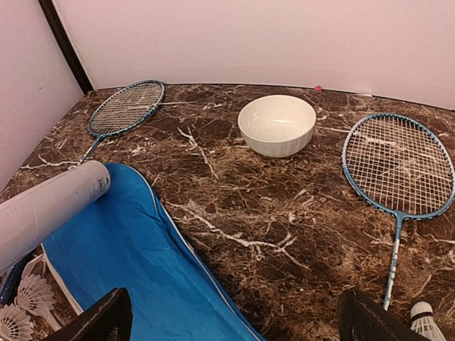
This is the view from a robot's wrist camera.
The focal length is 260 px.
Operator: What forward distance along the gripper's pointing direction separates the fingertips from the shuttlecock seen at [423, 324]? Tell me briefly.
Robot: Approximately 40 millimetres.
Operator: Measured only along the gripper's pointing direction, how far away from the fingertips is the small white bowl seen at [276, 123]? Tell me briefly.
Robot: 355 millimetres forward.
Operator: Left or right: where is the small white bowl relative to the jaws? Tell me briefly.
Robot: Easy: right.
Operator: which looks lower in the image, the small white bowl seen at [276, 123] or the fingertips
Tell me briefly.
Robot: The fingertips are lower in the image.
